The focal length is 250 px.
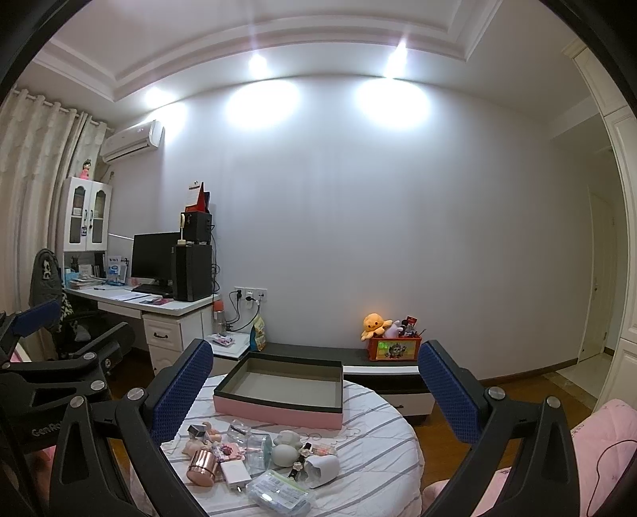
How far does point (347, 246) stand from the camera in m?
1.574

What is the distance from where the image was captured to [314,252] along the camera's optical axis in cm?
159.6

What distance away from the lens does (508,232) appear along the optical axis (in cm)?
144.4

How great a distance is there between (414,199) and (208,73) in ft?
6.240

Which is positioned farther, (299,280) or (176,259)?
(299,280)

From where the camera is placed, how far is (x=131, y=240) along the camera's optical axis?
1767 millimetres

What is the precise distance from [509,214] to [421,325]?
3.748 ft

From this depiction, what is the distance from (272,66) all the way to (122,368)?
9.076ft

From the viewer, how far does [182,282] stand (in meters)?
1.361

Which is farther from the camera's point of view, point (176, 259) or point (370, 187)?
point (370, 187)

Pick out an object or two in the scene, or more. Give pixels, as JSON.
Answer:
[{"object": "clear jar", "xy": [259, 447]}]

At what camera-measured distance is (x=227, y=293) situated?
65.76 inches

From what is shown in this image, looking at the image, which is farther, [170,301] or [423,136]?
[423,136]

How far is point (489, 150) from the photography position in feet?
4.664

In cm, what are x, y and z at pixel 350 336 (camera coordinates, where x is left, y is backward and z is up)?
(-25.2, -160.6, -42.9)

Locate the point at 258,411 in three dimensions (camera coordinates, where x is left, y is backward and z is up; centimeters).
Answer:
(11.0, -42.8, -27.9)

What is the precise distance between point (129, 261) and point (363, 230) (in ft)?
6.627

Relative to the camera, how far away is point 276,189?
1.601 metres
